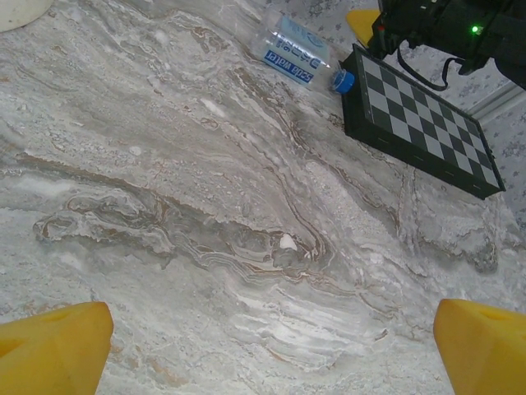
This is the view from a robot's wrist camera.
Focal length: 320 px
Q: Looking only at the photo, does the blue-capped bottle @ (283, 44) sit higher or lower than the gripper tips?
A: higher
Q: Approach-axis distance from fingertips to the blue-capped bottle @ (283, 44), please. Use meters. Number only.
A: 0.411
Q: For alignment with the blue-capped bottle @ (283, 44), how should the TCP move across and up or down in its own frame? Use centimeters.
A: 1.7 to the right, 7.1 up
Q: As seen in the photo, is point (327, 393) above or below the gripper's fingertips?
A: below
